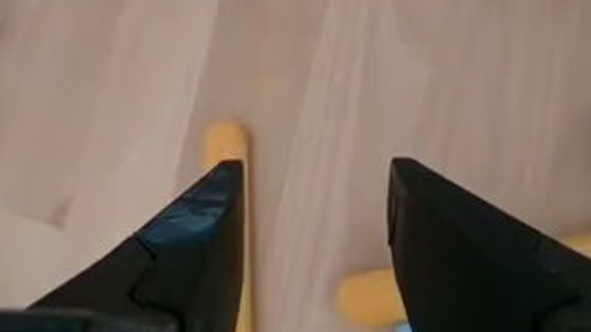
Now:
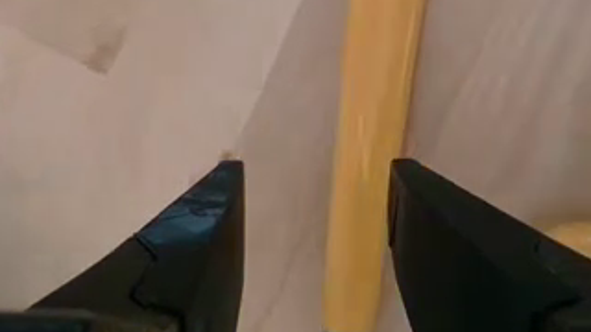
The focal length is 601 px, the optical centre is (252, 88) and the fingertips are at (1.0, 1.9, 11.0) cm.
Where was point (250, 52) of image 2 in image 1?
[152, 197]
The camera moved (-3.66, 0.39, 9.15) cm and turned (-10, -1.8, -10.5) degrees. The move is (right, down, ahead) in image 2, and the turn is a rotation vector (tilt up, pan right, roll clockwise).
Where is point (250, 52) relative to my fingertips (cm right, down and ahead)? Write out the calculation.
In image 1: (152, 197)
Lens distortion: small
Without the rotation = (152, 197) rotated by (10, 1.8, 10.5) degrees = (164, 73)
Shift in x = 164 - 250 = -86 px
Pixels from centre = 164 - 252 = -88 px
Depth = (focal length · move right - pixels from centre · move ahead) / shift = (601 · (-3.66) - (-88) · 9.15) / (-86) = (-2199.66 - (-805.2)) / (-86) = -1394.46 / (-86) = 16.2 cm
Right of the camera = (x - centre x) · depth / focal length = (250 - 252) · 16.2 / 601 = -0.1 cm
Down from the camera = (y - centre y) · depth / focal length = (52 - 88) · 16.2 / 601 = -1.0 cm
Offset = (right, down, depth) - fingertips = (-0.1, -1.0, 16.2) - (1.0, 1.9, 11.0) = (-1.1, -2.9, 5.2) cm
Between the fingers? no
